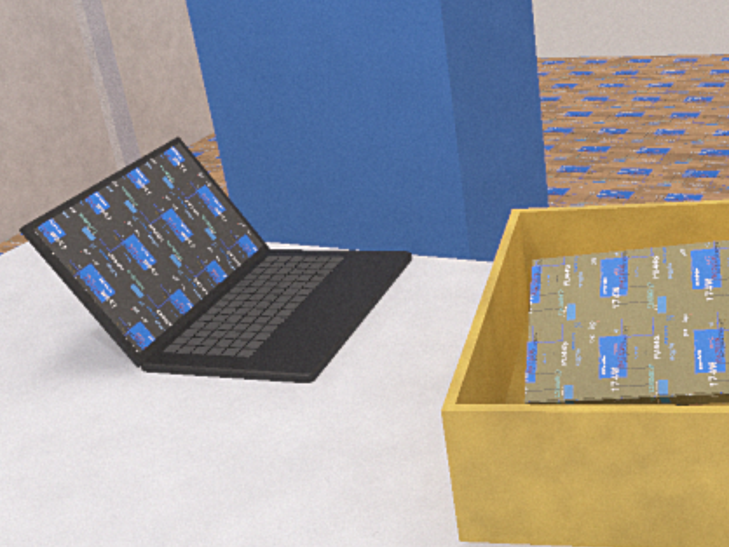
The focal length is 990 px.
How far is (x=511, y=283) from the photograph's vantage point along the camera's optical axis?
994mm

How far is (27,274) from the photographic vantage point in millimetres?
1455

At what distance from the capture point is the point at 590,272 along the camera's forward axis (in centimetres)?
80.2

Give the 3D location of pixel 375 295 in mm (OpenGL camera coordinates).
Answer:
(13, -26, -1180)

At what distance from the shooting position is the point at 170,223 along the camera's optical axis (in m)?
1.251

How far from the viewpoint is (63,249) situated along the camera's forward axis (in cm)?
111.0

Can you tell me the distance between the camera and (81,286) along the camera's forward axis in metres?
1.103

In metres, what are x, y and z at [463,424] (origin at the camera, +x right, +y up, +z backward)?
(0.072, -0.110, -0.721)

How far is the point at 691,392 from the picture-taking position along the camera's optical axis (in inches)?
28.16

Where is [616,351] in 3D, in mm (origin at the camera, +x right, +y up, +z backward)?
(194, -60, -757)

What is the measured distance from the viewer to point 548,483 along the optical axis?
0.723 m

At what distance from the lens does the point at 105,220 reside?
46.31 inches

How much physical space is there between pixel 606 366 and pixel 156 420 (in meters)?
0.479
